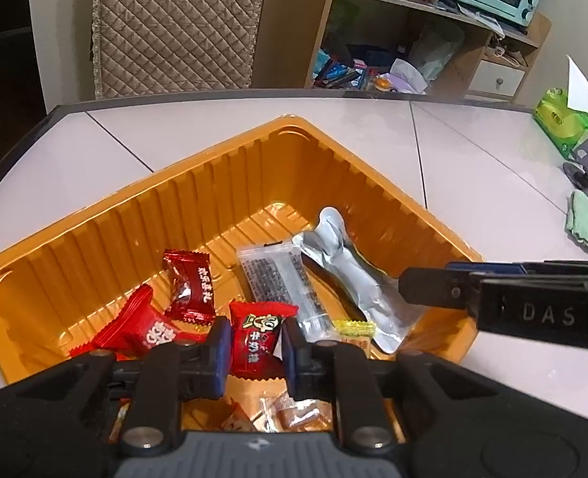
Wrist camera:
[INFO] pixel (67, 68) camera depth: 1018 mm
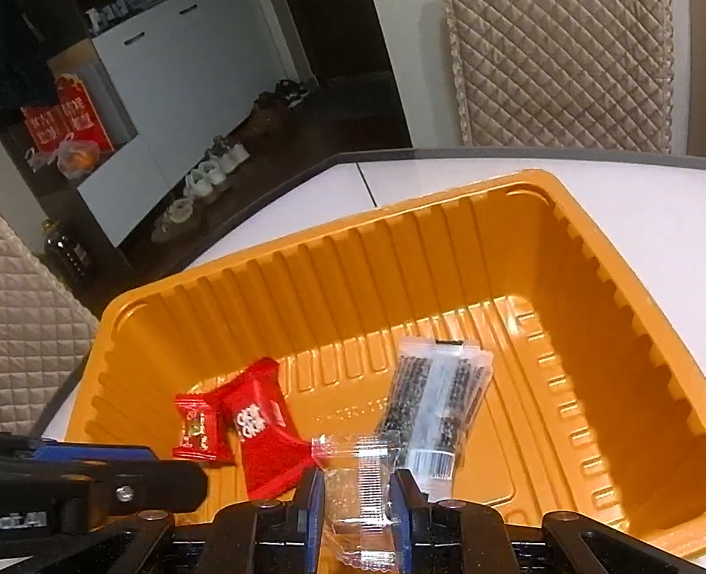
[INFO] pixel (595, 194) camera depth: 350 mm
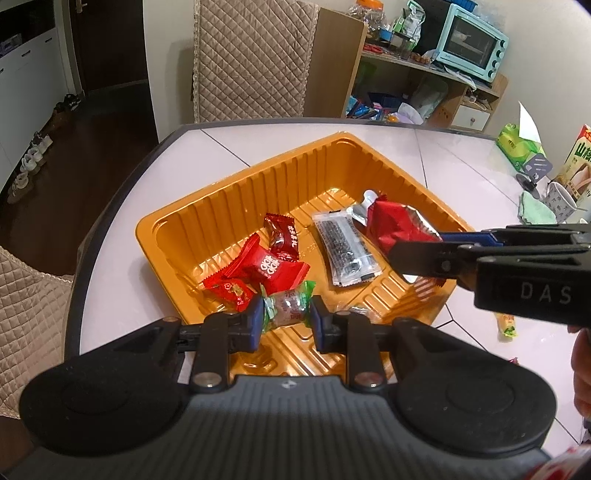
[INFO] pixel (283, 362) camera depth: 213 mm
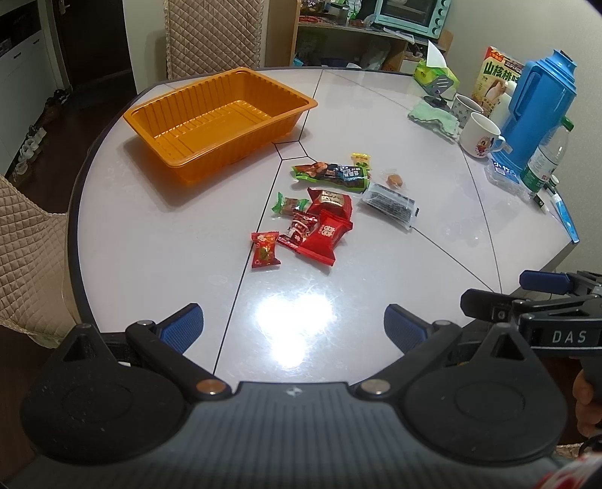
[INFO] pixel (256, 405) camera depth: 53 mm
